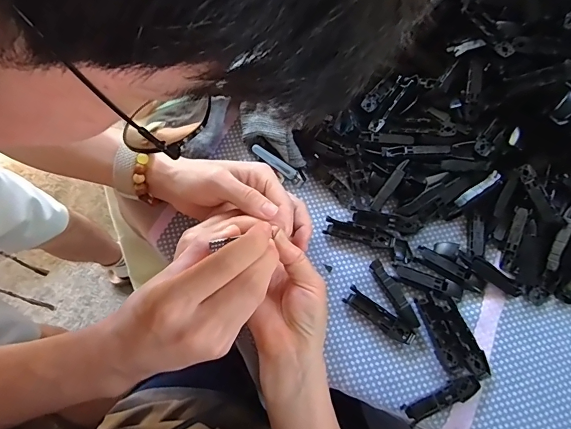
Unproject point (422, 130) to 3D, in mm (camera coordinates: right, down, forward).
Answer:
(143, -88, 415)

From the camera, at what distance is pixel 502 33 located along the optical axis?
0.379 m

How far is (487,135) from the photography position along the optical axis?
0.393m

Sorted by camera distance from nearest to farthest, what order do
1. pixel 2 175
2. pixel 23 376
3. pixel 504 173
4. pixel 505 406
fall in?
pixel 23 376 → pixel 505 406 → pixel 504 173 → pixel 2 175

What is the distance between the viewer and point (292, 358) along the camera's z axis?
1.002ft

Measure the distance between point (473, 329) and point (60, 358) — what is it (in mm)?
336

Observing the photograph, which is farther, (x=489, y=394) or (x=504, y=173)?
(x=504, y=173)

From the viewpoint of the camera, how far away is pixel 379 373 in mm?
349

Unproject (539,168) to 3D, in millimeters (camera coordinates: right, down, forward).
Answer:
(249, -45, 390)

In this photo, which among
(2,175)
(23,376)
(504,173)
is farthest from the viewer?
(2,175)

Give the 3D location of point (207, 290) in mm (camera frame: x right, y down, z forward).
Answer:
(-47, 45, 236)

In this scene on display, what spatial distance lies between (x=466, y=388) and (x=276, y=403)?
16.3 centimetres

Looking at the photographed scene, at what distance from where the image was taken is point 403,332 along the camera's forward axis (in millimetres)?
356

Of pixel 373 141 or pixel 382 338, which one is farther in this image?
pixel 373 141

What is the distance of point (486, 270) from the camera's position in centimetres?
37.2

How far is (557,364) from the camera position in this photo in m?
0.353

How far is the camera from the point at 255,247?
24.5cm

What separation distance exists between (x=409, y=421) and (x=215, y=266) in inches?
8.89

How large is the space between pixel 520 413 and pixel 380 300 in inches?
5.76

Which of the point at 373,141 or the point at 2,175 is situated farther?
the point at 2,175

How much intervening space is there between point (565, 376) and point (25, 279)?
1362mm

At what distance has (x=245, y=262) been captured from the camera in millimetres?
243

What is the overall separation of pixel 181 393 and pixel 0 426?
1.000 ft
